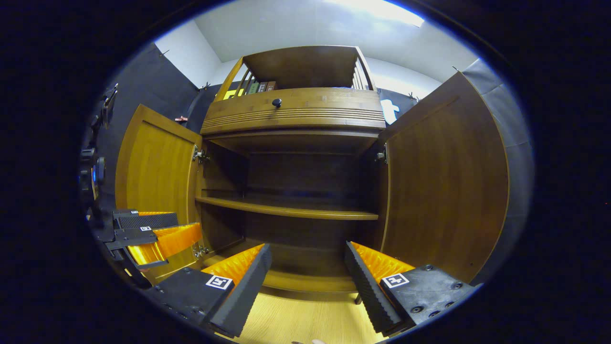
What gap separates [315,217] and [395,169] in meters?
0.209

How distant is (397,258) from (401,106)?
121.3 centimetres

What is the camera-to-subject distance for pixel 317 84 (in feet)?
2.461

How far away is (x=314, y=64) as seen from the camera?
587 mm

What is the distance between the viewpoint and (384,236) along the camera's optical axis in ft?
0.916

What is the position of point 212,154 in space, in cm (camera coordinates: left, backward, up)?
(32.7, -45.4, 8.6)

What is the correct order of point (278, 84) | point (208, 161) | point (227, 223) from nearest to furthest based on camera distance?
point (208, 161) → point (227, 223) → point (278, 84)

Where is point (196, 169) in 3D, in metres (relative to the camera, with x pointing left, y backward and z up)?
(0.341, -0.386, 0.021)

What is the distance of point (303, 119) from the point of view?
35.4 centimetres

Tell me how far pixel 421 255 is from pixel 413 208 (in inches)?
3.71

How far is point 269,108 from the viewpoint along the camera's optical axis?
0.375 metres

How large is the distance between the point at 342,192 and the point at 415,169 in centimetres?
41.7

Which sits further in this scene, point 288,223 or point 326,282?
point 288,223

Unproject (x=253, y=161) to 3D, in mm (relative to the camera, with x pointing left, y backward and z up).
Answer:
(247, -678, 75)

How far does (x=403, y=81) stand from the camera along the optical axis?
1.212 meters

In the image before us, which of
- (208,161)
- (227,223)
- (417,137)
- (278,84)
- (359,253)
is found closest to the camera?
(359,253)

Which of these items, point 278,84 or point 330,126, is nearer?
point 330,126

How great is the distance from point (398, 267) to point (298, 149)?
518 mm

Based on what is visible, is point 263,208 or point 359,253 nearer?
point 359,253

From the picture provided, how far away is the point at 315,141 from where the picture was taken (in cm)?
42.3

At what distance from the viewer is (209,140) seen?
16.93 inches

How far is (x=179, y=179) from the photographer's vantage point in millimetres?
323

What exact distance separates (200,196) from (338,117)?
48.6 cm
